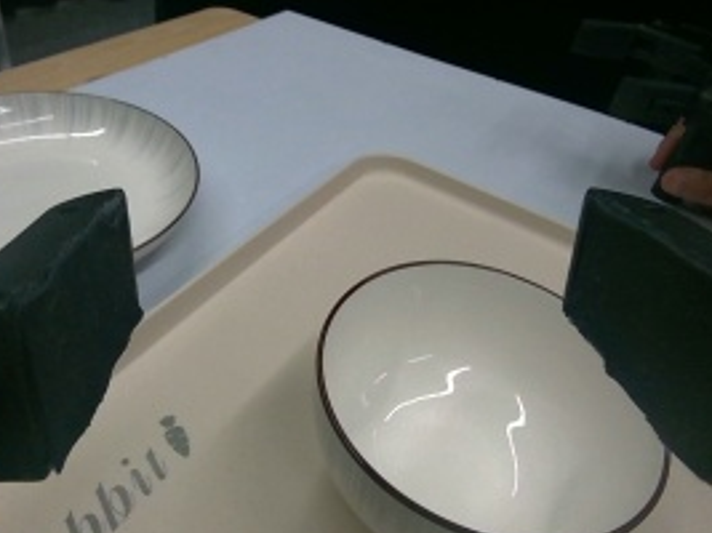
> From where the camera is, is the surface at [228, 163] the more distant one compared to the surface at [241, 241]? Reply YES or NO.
YES
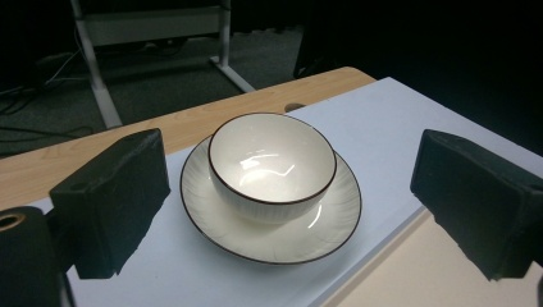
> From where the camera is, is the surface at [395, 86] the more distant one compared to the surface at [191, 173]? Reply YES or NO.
YES
